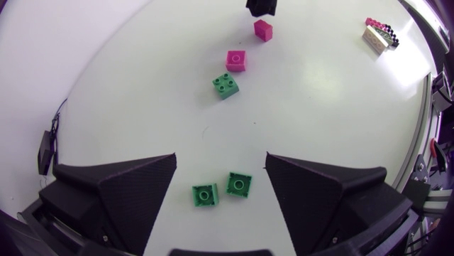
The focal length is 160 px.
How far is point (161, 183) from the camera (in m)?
0.091
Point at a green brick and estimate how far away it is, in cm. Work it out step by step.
Position in the image: (225, 85)
Opposite edges: (220, 76), (231, 95)
Apparent size = √((231 - 220)² + (95 - 76)²) = 22 px
Physical size ≈ 3.6 cm
Depth = focal length × physical size / apparent size = 160 × 3.6 / 22 = 26.2 cm
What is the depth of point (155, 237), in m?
0.218
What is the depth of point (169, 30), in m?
0.362
